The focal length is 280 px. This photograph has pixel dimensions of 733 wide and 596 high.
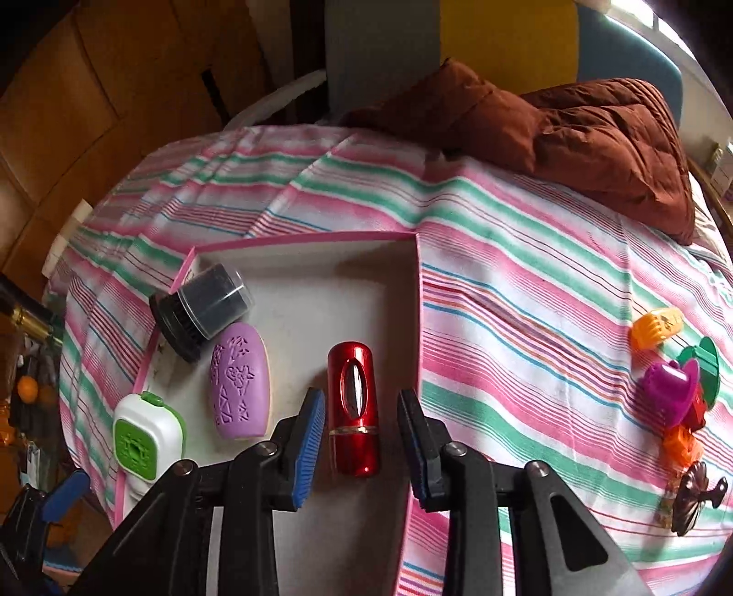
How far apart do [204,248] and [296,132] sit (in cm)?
26.1

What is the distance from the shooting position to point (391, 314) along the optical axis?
0.179 meters

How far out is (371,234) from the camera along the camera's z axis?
17.9 cm

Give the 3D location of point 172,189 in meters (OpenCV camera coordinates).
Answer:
(-0.302, -0.209, 0.343)

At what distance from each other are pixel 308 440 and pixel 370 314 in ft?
0.346

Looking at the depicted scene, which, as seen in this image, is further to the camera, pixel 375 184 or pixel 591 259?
pixel 375 184

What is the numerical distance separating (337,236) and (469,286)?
0.313 ft

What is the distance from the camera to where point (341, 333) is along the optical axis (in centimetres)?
17.8

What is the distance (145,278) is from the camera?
9.95 inches

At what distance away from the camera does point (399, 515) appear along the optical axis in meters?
0.121

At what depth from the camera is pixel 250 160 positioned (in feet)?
1.066

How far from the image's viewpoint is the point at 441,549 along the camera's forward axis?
0.341 ft

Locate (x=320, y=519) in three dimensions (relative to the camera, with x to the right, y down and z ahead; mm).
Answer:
(-22, 110, 126)

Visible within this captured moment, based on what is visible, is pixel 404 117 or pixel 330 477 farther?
pixel 404 117

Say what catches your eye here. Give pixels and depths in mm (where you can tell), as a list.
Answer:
- purple embossed oval case [241,385]: 143 mm
- clear cap [202,312]
- dark brown hair clip [697,500]
- red metallic tube [353,408]: 132 mm
- shallow white tray [293,284]: 203 mm

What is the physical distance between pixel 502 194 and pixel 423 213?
0.085 m

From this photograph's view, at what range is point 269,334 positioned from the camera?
0.186 meters

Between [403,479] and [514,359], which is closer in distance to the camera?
[403,479]
